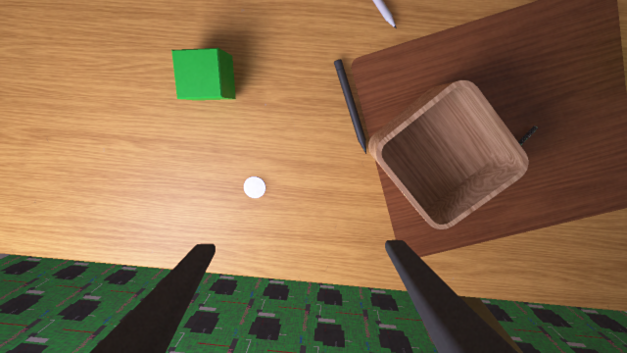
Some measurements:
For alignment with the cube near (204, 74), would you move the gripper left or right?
left

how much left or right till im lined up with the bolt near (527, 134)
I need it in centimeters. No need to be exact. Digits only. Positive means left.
-23

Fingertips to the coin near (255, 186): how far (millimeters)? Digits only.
252

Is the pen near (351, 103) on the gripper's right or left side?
right

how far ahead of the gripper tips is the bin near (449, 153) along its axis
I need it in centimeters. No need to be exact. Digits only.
22

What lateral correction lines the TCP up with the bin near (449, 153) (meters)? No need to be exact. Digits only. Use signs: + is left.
-0.15

